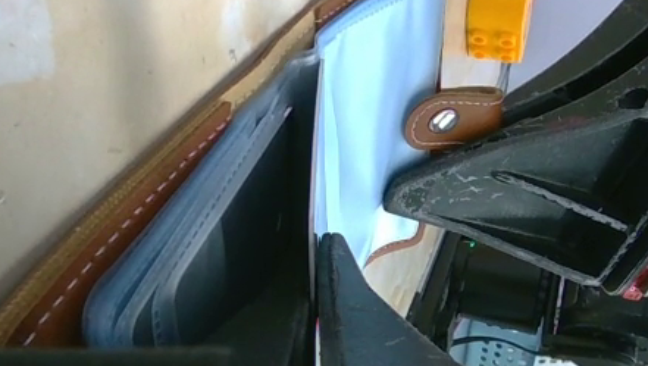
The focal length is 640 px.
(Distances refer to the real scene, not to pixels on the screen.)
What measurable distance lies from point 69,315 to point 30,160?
20 millimetres

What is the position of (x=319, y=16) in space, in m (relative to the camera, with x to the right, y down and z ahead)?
(-0.001, -0.038, 0.143)

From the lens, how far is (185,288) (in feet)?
0.30

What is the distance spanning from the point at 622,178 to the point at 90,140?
0.18 m

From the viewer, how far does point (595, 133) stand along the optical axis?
0.640ft

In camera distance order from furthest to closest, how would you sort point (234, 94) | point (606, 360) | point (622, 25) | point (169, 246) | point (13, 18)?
point (606, 360), point (622, 25), point (234, 94), point (169, 246), point (13, 18)

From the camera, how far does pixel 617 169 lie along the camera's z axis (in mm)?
206

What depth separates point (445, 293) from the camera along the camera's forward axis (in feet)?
1.40

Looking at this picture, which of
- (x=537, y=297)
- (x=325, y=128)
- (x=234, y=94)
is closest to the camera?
(x=234, y=94)

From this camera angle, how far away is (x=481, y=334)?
0.44 m

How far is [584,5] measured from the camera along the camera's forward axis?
2.006 ft

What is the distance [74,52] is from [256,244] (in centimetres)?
5.3

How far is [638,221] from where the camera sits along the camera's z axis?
0.669 ft

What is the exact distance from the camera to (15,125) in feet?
0.23

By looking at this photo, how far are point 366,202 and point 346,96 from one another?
0.04 metres

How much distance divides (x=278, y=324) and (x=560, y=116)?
13.8 cm

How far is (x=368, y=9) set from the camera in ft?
0.51

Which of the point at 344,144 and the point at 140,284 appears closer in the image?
the point at 140,284

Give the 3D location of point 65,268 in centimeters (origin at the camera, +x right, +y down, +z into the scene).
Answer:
(-3.2, 1.1, 7.9)

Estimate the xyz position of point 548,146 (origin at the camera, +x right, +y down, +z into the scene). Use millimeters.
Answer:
(70, -12, 198)

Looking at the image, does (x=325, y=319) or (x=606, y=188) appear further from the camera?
(x=606, y=188)

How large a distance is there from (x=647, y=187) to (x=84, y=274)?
7.09 inches
